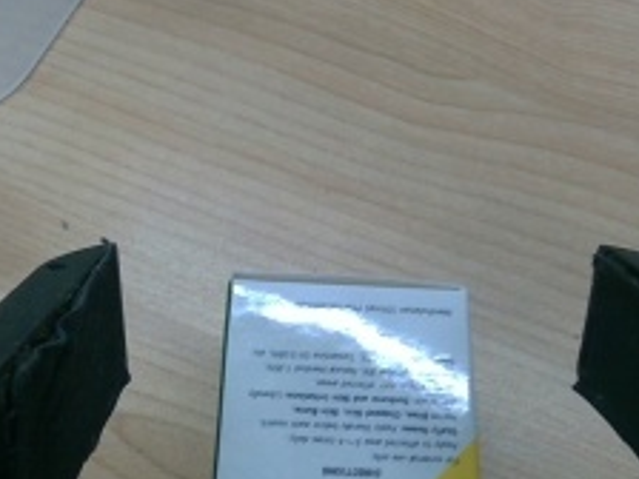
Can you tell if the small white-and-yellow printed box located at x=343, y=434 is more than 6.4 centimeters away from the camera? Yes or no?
Yes

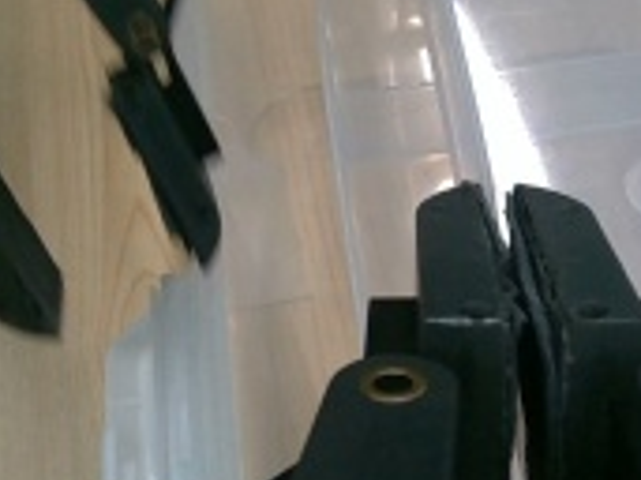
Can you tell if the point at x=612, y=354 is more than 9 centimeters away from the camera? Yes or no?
No

